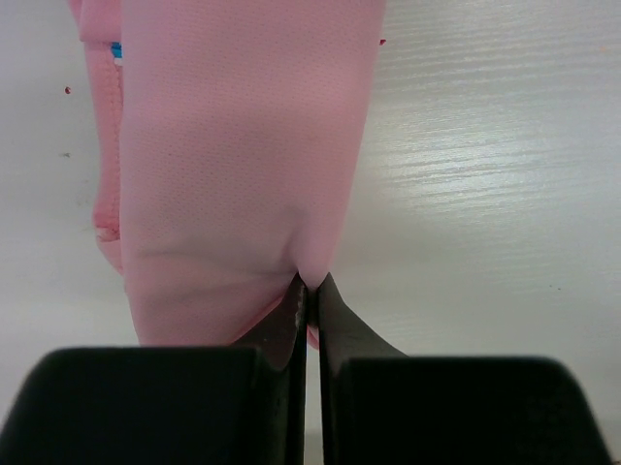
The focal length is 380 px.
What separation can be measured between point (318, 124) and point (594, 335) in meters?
0.19

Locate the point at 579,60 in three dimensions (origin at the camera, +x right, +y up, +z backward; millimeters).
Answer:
(107, 70, -152)

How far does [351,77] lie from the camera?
0.14m

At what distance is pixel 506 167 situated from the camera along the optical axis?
16.9 cm

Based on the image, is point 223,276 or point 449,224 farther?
point 449,224

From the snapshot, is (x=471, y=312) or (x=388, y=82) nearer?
(x=388, y=82)

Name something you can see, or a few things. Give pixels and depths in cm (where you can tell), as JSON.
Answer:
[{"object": "cloth", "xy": [310, 282], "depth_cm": 13.8}, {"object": "small blue label", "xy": [116, 49]}]

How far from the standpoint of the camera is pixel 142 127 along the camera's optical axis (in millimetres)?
133

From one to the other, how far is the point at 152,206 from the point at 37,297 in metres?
0.13

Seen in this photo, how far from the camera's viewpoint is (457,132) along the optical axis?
165mm

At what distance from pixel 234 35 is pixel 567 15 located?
12.8 cm

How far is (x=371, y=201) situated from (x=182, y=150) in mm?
87

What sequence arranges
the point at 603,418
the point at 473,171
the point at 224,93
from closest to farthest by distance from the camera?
the point at 224,93
the point at 473,171
the point at 603,418

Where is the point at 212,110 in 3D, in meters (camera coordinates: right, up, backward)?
(-0.036, 0.043, -0.131)

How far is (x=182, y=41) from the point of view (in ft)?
0.42

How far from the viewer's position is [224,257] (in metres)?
0.15

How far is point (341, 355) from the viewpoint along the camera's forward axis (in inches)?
2.95

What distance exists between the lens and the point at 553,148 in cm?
16.6
